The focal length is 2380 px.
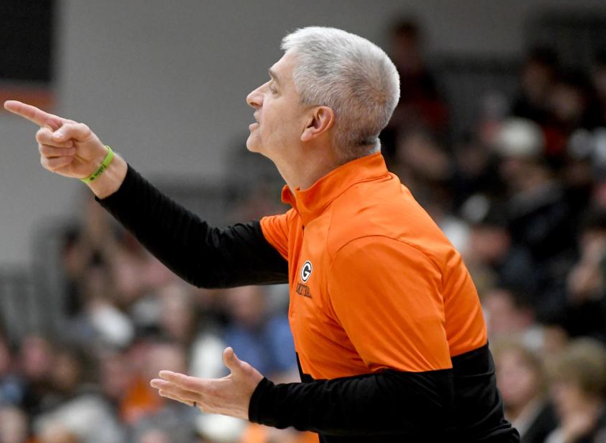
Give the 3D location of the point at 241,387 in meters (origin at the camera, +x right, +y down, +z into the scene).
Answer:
(-0.13, 0.35, 5.01)

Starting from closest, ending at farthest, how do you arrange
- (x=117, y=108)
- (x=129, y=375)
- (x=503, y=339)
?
(x=503, y=339)
(x=129, y=375)
(x=117, y=108)

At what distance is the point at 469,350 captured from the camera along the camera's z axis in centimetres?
511

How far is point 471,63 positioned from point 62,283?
164 inches

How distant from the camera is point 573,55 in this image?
20269 millimetres

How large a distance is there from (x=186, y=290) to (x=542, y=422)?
5.82 m

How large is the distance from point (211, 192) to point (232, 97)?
887 mm

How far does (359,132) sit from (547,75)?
12.9 m

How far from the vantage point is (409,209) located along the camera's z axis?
5039 millimetres

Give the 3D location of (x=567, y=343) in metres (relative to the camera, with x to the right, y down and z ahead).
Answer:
(1.31, 0.60, 11.74)

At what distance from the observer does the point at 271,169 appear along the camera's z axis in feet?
63.9

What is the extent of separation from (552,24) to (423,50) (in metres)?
1.16

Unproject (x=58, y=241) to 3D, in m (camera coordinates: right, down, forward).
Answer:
(-1.99, 0.17, 19.37)

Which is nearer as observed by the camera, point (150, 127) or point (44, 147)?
point (44, 147)

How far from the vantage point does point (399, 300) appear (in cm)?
472

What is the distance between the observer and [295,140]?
533 cm

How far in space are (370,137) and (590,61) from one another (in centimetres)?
1514

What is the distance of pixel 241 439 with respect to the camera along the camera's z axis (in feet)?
37.9

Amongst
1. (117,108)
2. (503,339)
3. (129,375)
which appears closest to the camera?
(503,339)

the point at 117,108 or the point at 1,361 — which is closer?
the point at 1,361

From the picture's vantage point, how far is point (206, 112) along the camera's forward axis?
20.3 meters

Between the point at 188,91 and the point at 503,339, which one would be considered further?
the point at 188,91

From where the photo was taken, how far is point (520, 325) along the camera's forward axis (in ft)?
39.5
